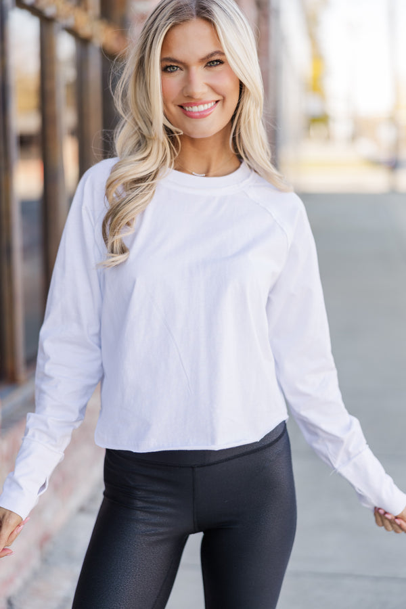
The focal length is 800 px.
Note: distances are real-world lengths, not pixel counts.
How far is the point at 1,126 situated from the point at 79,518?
1775 millimetres

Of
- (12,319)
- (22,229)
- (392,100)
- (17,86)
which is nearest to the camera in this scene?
(12,319)

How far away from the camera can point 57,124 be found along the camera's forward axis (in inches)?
153

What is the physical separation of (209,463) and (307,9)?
1220 inches

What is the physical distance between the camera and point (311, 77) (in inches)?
1655

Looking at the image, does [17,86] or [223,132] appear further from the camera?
[17,86]

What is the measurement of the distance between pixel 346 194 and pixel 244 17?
18.1 metres

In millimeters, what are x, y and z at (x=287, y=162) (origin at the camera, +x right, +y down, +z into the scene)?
(2069, -3470, 19516)

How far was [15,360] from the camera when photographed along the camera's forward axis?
3.46 meters

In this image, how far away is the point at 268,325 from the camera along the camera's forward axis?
1.94 metres

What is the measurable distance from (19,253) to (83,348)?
5.44ft

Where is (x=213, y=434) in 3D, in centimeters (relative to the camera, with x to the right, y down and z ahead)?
(2, 28, 174)

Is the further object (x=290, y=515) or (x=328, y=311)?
(x=328, y=311)

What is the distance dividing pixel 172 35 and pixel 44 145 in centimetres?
222

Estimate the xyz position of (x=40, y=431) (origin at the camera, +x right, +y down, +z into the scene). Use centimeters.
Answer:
(-35, 27, 173)

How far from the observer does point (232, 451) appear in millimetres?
1798

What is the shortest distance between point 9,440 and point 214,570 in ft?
4.77

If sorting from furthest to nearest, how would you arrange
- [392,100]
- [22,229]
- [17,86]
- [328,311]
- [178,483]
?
[392,100] → [328,311] → [22,229] → [17,86] → [178,483]

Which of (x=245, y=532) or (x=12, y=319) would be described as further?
(x=12, y=319)

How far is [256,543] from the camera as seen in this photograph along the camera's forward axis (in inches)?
71.7

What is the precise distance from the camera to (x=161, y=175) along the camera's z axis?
1.86m

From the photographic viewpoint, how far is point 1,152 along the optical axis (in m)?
3.24

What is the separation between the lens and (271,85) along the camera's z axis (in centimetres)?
1128
